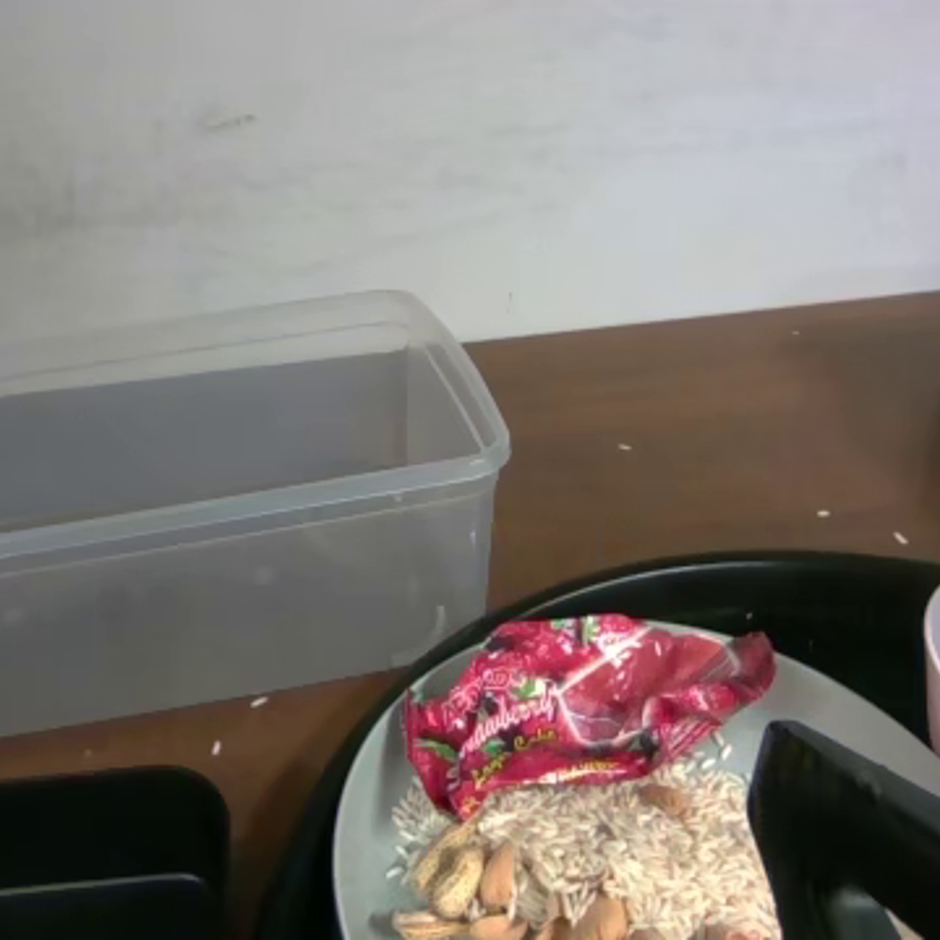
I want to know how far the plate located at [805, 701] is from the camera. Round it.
approximately 0.29 m
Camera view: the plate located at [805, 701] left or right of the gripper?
right
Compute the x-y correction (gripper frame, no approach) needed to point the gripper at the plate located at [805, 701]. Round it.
right: 0.16 m; down: 0.12 m
